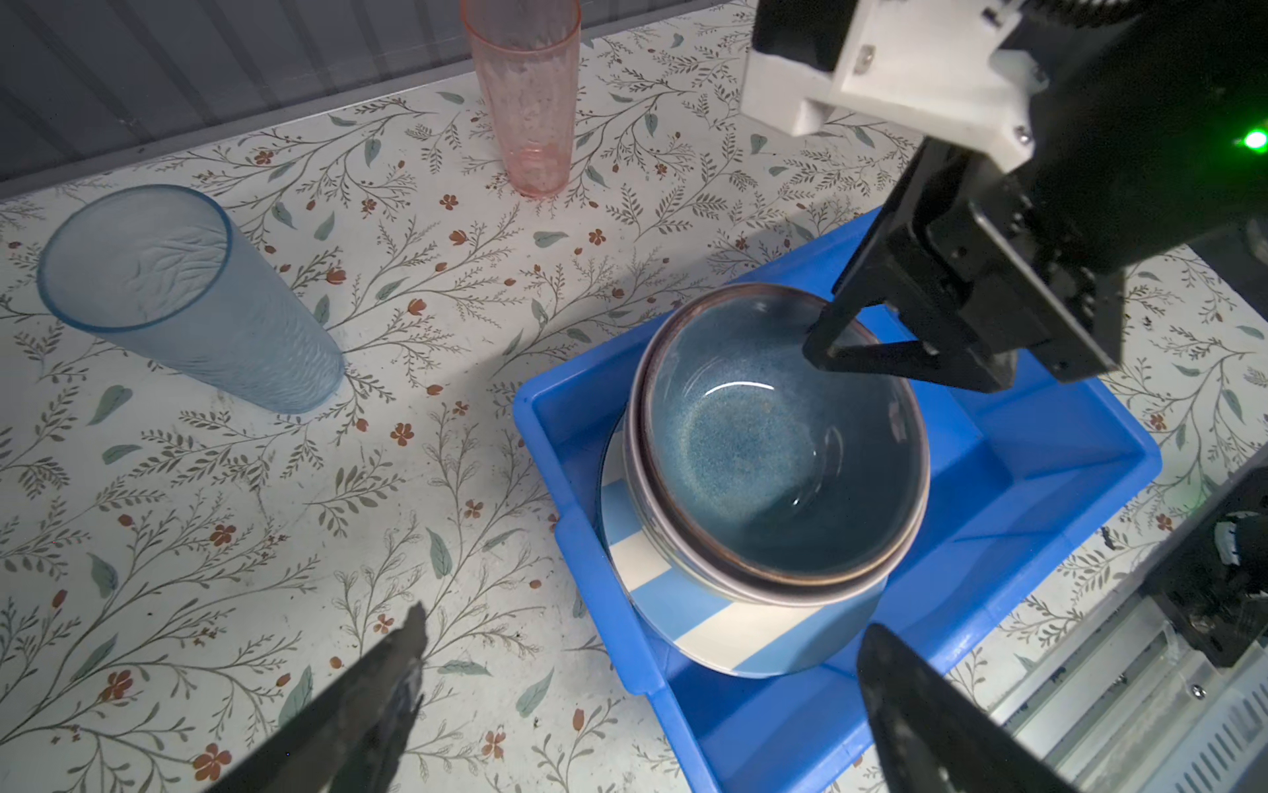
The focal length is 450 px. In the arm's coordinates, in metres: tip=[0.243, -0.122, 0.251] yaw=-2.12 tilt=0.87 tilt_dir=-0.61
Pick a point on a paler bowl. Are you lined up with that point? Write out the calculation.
Paler bowl: pixel (638, 481)
Going straight down, the gripper lands at: (607, 621)
Error right in the image: about 0.012 m
Error up in the image: about 0.055 m
Image right, in the arm's axes = (cos(yaw), sin(yaw)) = (cos(-2.12), sin(-2.12)) = (-0.522, -0.853)
Image up, in the arm's axes = (-sin(yaw), cos(yaw)) = (0.853, -0.522)
Move = error right * image right + error up * image up = 0.012 * (-0.522, -0.853) + 0.055 * (0.853, -0.522) = (0.041, -0.039) m
Goal = tip + move = (0.243, -0.122) + (0.041, -0.039) = (0.284, -0.161) m
Length of the move = sqrt(0.041^2 + (-0.039)^2) = 0.057 m
Lined up (within 0.02 m)? 0.057 >= 0.02, so no
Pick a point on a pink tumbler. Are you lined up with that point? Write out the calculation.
Pink tumbler: pixel (529, 103)
Going straight down, the gripper lands at: (607, 621)
Error right in the image: about -0.066 m
Error up in the image: about 0.330 m
Image right, in the arm's axes = (cos(yaw), sin(yaw)) = (cos(-2.12), sin(-2.12)) = (-0.522, -0.853)
Image up, in the arm's axes = (-sin(yaw), cos(yaw)) = (0.853, -0.522)
Move = error right * image right + error up * image up = -0.066 * (-0.522, -0.853) + 0.330 * (0.853, -0.522) = (0.316, -0.116) m
Goal = tip + move = (0.243, -0.122) + (0.316, -0.116) = (0.559, -0.238) m
Length of the move = sqrt(0.316^2 + (-0.116)^2) = 0.337 m
Lined up (within 0.02 m)? 0.337 >= 0.02, so no
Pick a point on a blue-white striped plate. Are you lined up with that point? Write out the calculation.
Blue-white striped plate: pixel (727, 632)
Going straight down, the gripper lands at: (607, 621)
Error right in the image: about 0.077 m
Error up in the image: about -0.008 m
Image right, in the arm's axes = (cos(yaw), sin(yaw)) = (cos(-2.12), sin(-2.12)) = (-0.522, -0.853)
Image up, in the arm's axes = (-sin(yaw), cos(yaw)) = (0.853, -0.522)
Move = error right * image right + error up * image up = 0.077 * (-0.522, -0.853) + (-0.008) * (0.853, -0.522) = (-0.047, -0.062) m
Goal = tip + move = (0.243, -0.122) + (-0.047, -0.062) = (0.196, -0.184) m
Length of the move = sqrt((-0.047)^2 + (-0.062)^2) = 0.078 m
Lined up (within 0.02 m)? 0.078 >= 0.02, so no
